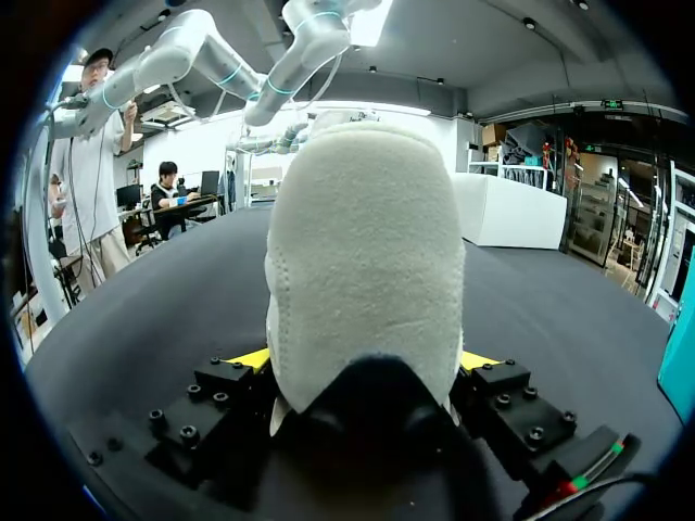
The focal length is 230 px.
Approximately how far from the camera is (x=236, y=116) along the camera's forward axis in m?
3.502

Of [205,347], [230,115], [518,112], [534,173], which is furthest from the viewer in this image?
[230,115]

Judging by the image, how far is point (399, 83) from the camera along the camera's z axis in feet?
11.732

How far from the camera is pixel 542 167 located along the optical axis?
2.212 metres

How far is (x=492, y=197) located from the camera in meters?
0.369

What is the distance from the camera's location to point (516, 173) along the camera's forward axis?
2.856 m

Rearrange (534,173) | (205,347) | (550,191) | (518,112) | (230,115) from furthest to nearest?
(230,115), (518,112), (534,173), (550,191), (205,347)

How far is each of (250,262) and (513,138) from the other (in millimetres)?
3848

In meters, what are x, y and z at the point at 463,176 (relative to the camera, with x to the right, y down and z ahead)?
(0.215, -0.197, 0.434)

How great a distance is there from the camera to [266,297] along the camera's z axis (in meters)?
0.203

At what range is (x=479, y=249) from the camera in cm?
39.2

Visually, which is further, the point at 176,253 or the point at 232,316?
the point at 176,253

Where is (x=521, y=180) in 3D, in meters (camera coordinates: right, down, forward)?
(2.479, -1.359, 2.770)

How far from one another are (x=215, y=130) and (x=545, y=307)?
5649 millimetres

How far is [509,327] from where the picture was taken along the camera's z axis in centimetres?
17.0

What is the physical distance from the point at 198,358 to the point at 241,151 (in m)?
1.945

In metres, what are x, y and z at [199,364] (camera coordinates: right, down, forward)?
(-0.111, 0.065, 0.114)

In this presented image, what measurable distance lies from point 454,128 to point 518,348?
17.546ft

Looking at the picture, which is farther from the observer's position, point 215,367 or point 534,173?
point 534,173

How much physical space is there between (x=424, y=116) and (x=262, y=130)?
400.3cm

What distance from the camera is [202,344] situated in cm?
13.2

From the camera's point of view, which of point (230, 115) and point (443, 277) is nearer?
point (443, 277)
